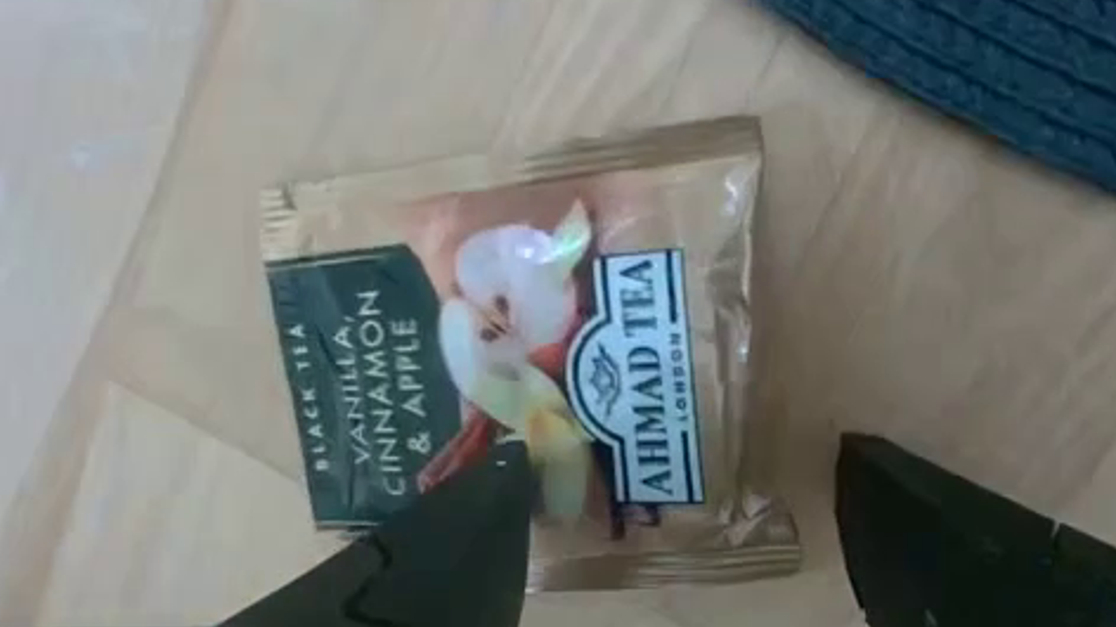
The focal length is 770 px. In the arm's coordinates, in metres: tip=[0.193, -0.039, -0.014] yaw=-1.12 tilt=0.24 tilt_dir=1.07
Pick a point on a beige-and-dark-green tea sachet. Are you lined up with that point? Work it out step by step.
Beige-and-dark-green tea sachet: pixel (518, 372)
Spot straight below the gripper: (677, 455)
Gap right in the image ~ -0.020 m
Gap up in the image ~ 0.014 m
Image right, in the arm's axes = (cos(yaw), sin(yaw)) = (cos(-1.12), sin(-1.12)) = (0.436, -0.900)
Image up, in the arm's axes = (-sin(yaw), cos(yaw)) = (0.900, 0.436)
Move = gap right * image right + gap up * image up = -0.020 * (0.436, -0.900) + 0.014 * (0.900, 0.436) = (0.004, 0.024) m
Target = tip + move = (0.193, -0.039) + (0.004, 0.024) = (0.197, -0.015) m
Length of the move = sqrt(0.004**2 + 0.024**2) = 0.024 m
Lined up (within 0.02 m)? 0.024 >= 0.02, so no
